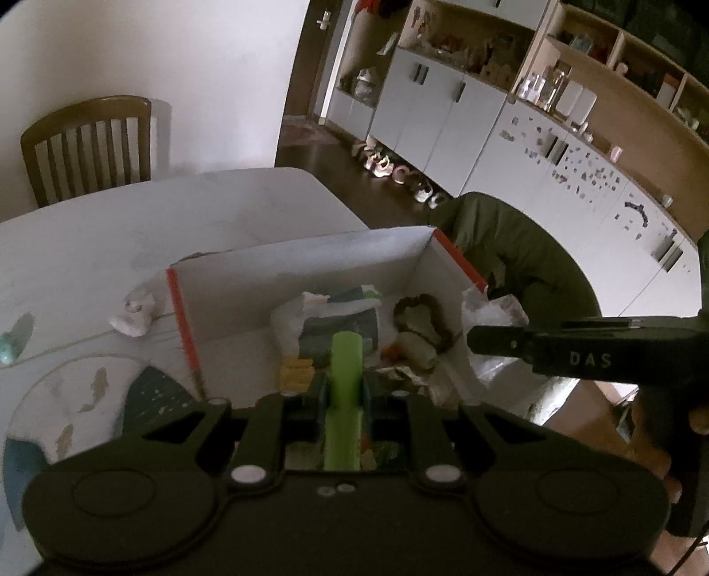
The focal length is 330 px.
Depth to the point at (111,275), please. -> 323 mm
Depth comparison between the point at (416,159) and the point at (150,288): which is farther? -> the point at (416,159)
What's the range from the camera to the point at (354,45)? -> 2241 mm
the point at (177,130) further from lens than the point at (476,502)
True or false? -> true
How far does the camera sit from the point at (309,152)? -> 2335 mm
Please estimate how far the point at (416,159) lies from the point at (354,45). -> 1310 mm
